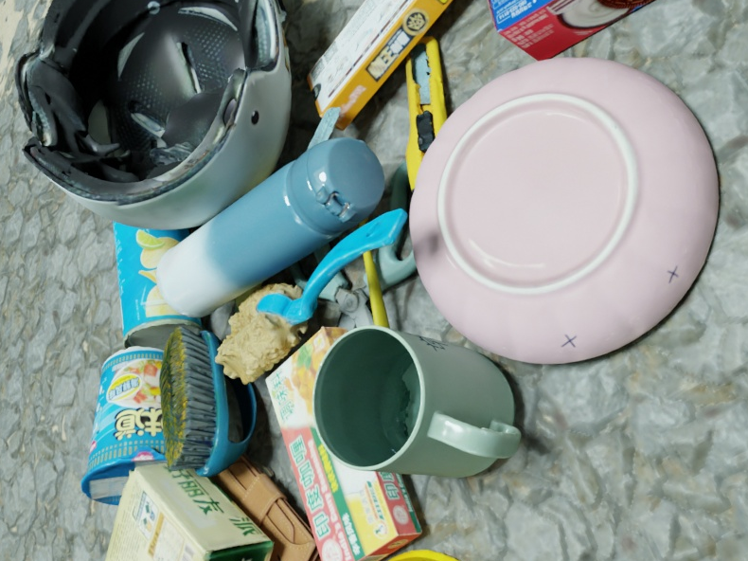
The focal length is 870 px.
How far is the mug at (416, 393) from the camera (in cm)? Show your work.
Edge pixels: (313, 402), (515, 402)
True size parallel to the image plane ≈ 11.9 cm
Size in the image = 515 − 313 = 202 px
Depth = focal length × true size / size in the image = 870 × 11.9 / 202 = 51.3 cm
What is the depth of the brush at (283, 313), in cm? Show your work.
Edge pixels: (217, 354), (397, 239)
True size parallel to the image plane ≈ 14.7 cm
Size in the image = √((397 − 217)² + (354 − 239)²) = 214 px
Depth = focal length × true size / size in the image = 870 × 14.7 / 214 = 59.8 cm
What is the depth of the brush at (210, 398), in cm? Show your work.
Edge pixels: (198, 326), (207, 476)
True size parallel to the image plane ≈ 11.8 cm
Size in the image = √((207 − 198)² + (476 − 326)²) = 150 px
Depth = focal length × true size / size in the image = 870 × 11.8 / 150 = 68.4 cm
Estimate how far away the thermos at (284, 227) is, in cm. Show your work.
Edge pixels: (166, 300), (376, 156)
True size parallel to the image plane ≈ 19.0 cm
Size in the image = √((376 − 166)² + (300 − 156)²) = 255 px
Depth = focal length × true size / size in the image = 870 × 19.0 / 255 = 64.8 cm
